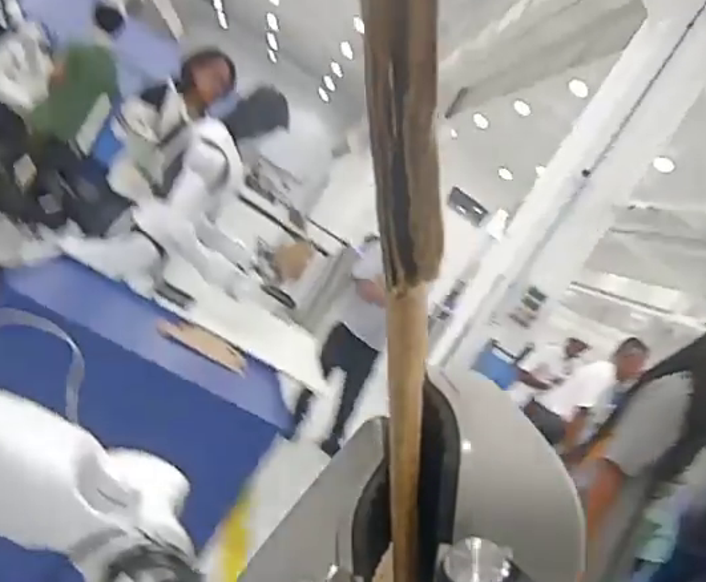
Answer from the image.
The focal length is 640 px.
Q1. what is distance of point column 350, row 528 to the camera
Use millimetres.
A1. 96 millimetres.

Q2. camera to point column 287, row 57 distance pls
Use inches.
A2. 277.6 inches.

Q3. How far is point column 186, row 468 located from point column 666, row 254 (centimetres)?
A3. 584.9 centimetres.

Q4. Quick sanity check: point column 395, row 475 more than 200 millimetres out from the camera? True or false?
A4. False.

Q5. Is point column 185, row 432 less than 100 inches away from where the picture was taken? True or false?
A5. True.

